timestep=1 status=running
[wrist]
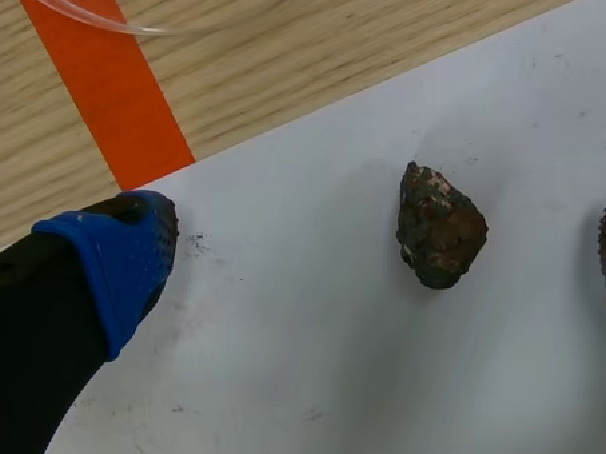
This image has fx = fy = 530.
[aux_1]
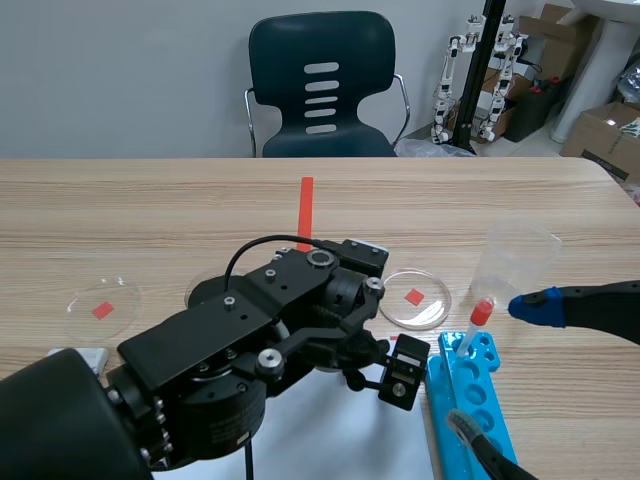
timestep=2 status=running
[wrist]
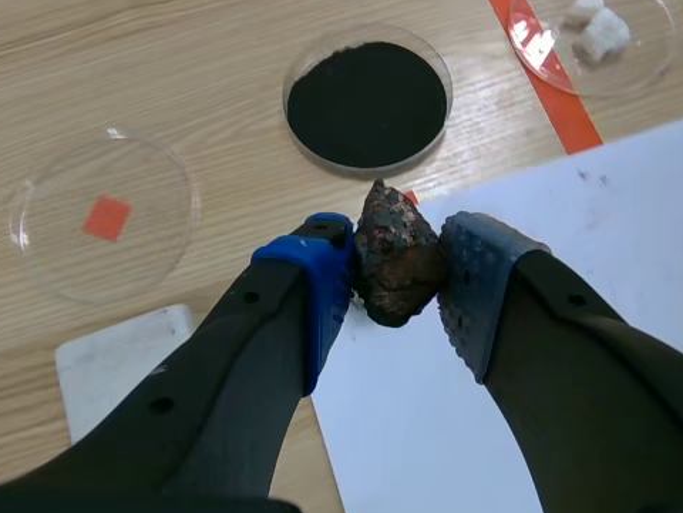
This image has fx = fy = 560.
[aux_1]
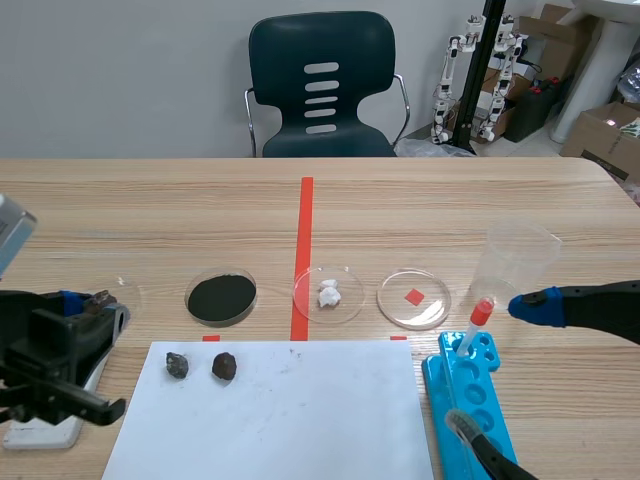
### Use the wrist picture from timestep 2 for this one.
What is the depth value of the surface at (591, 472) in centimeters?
9.1 cm

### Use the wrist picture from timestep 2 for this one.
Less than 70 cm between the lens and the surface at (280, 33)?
Yep

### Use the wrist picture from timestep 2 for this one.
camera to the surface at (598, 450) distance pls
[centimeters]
8.9 cm

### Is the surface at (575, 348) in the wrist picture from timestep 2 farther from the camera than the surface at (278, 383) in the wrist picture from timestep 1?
Nope

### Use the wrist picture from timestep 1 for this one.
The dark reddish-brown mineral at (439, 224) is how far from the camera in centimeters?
10.5 cm

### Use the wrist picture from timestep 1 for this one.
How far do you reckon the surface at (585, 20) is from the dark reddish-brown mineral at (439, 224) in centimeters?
5.5 cm

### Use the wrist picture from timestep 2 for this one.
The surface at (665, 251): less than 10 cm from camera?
Nope

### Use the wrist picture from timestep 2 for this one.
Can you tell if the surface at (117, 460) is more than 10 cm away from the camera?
Nope

